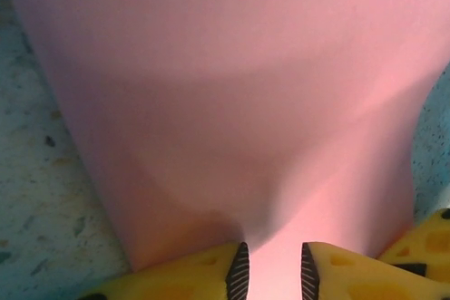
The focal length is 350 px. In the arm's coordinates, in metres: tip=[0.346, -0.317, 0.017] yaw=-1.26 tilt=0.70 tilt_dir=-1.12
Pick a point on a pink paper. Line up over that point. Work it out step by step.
Pink paper: pixel (249, 48)
Spot straight below the gripper: (261, 249)
Gap right in the picture ~ -0.004 m
Gap up in the picture ~ 0.055 m
Picture right, in the arm's axes = (cos(yaw), sin(yaw)) = (cos(-1.26), sin(-1.26)) = (0.306, -0.952)
Picture up, in the arm's axes = (-sin(yaw), cos(yaw)) = (0.952, 0.306)
Move = gap right * picture right + gap up * picture up = -0.004 * (0.306, -0.952) + 0.055 * (0.952, 0.306) = (0.051, 0.021) m
New position = tip + move = (0.346, -0.317) + (0.051, 0.021) = (0.397, -0.296) m
Length of the move = sqrt(0.051**2 + 0.021**2) = 0.055 m
Lined up already (within 0.02 m)? 0.055 >= 0.02, so no
